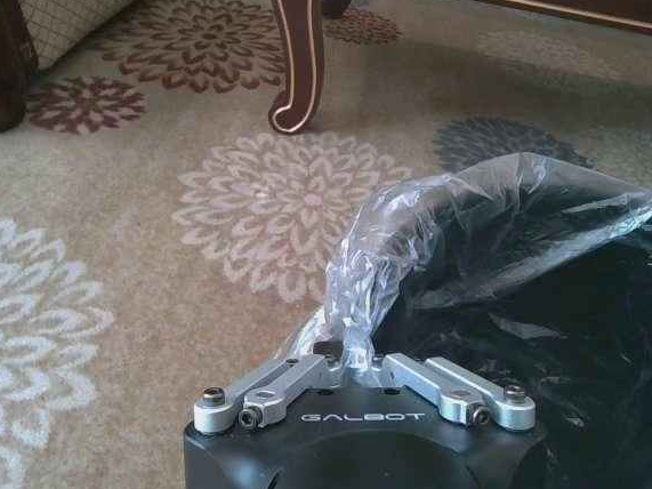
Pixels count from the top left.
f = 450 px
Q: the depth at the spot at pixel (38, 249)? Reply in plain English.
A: The depth is 62.1 centimeters.
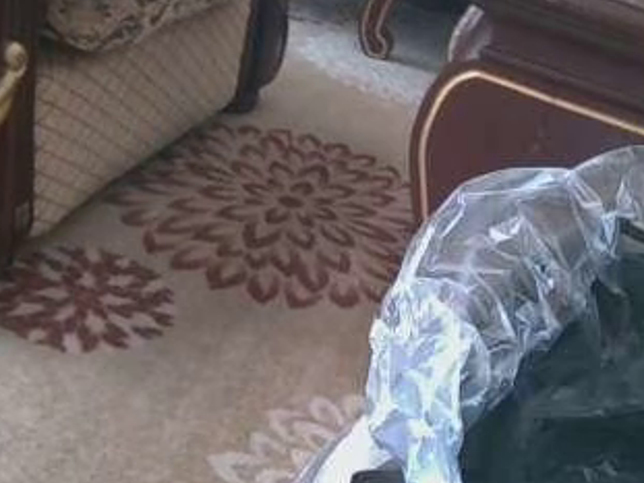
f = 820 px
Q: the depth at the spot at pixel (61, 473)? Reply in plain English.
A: The depth is 78.0 centimeters.
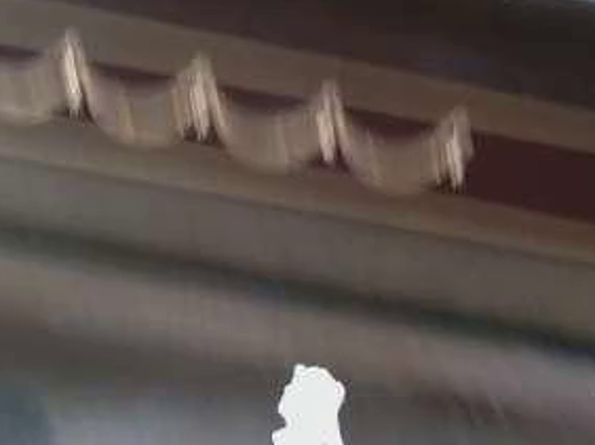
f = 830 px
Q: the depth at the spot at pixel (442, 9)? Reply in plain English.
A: The depth is 71.4 centimeters.
